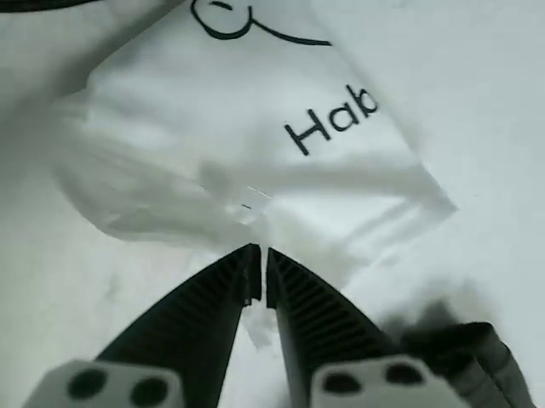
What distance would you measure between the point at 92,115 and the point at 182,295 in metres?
0.13

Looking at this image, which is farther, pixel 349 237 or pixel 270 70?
pixel 349 237

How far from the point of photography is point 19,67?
0.612 feet

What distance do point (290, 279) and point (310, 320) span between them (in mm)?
21

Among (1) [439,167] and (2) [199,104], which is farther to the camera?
(1) [439,167]

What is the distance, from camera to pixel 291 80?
0.678 feet

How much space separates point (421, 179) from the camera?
232 mm

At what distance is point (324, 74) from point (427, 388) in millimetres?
173

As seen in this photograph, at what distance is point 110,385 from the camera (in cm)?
7.1

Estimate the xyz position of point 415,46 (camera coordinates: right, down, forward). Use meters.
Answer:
(0.074, -0.087, 0.213)

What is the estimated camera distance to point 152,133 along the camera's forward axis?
0.667 feet

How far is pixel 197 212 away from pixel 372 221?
10.4cm

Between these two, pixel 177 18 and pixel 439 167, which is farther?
pixel 439 167

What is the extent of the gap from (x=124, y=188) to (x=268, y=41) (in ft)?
0.36

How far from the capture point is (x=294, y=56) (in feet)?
0.67

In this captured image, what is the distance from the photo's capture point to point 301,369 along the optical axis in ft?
0.27

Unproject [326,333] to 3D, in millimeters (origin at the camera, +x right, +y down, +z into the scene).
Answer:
(11, 31, 92)

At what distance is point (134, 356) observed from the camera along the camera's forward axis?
3.27 inches

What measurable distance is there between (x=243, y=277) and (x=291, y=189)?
0.351ft

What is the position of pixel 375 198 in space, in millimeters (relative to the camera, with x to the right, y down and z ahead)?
(57, -4, 230)

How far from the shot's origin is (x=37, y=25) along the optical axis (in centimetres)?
18.3
